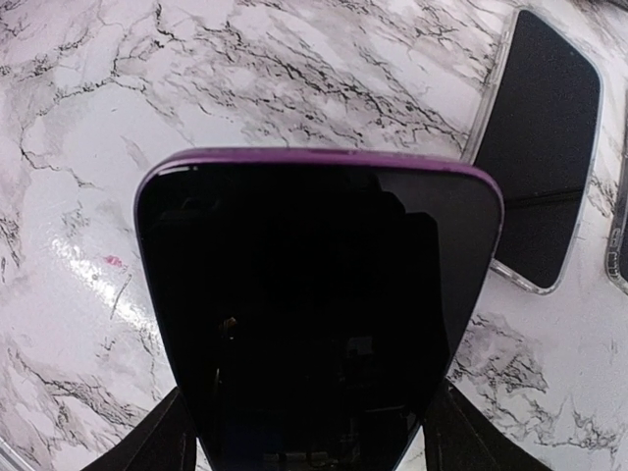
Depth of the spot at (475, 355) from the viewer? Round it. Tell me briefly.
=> Approximately 14 cm.
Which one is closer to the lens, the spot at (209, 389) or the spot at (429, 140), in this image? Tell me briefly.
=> The spot at (209, 389) is closest.
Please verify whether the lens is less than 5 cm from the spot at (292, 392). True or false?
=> false
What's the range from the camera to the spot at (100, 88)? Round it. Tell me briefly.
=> 13 cm or so.
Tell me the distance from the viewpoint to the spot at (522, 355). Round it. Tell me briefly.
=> Depth: 14 cm.
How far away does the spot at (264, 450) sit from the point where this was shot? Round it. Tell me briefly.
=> 9 cm from the camera.
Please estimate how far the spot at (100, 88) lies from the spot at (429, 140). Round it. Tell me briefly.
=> roughly 15 cm
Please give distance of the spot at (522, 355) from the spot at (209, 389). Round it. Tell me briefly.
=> Close to 15 cm.
